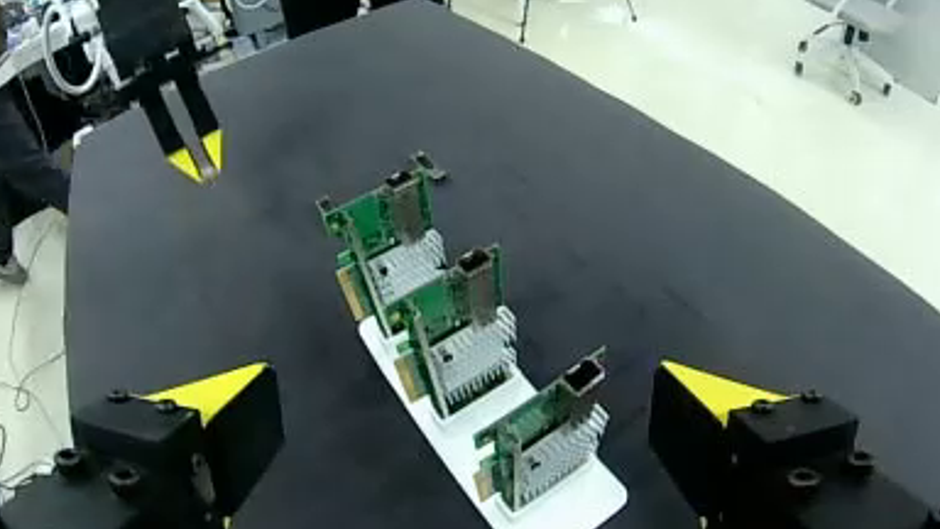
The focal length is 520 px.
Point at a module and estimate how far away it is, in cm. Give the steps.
Location: (454, 324)
Edges: (400, 374), (504, 305)
Apparent size = √((504 - 400)² + (374 - 305)²) = 125 px
Real size ≈ 6.6 cm
Depth = focal length · real size / apparent size = 520 · 6.6 / 125 = 27.5 cm
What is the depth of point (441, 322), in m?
0.247
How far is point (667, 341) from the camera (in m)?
0.352
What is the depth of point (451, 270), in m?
0.232
